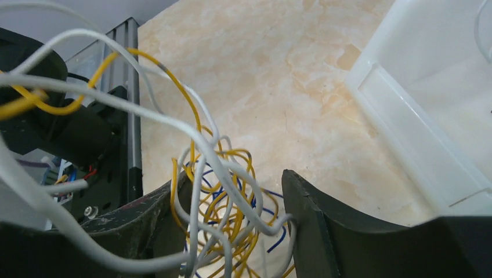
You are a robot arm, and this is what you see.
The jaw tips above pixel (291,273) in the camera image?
yes
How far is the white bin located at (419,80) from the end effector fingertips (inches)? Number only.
6.1
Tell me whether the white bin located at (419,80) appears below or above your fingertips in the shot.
above
